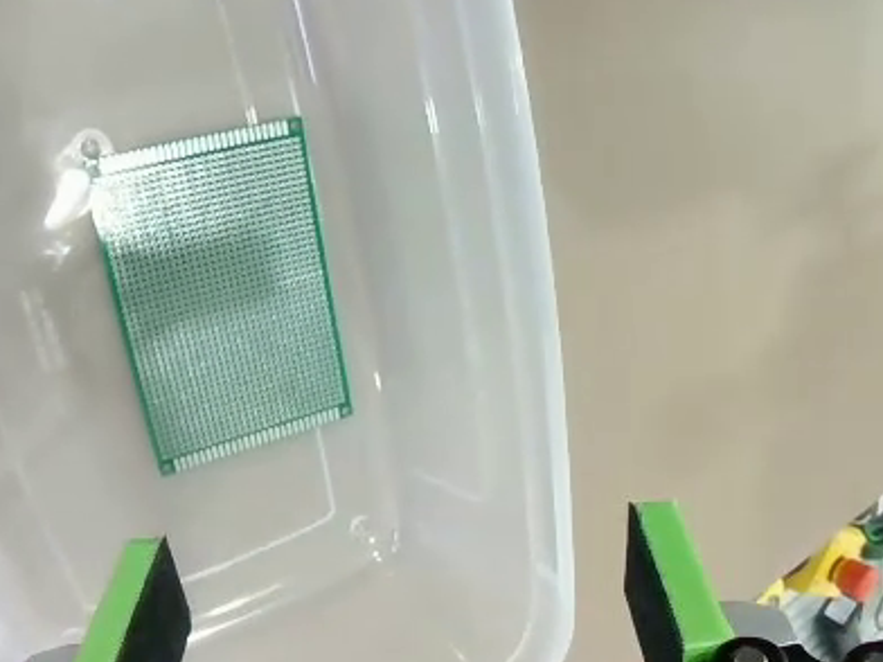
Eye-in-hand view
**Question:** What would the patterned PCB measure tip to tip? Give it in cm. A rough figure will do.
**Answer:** Roughly 12 cm at its longest.

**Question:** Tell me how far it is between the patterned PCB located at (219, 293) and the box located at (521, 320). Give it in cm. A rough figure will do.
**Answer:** Looks like 11 cm.

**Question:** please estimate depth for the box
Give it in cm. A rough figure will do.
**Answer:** Approximately 25 cm.

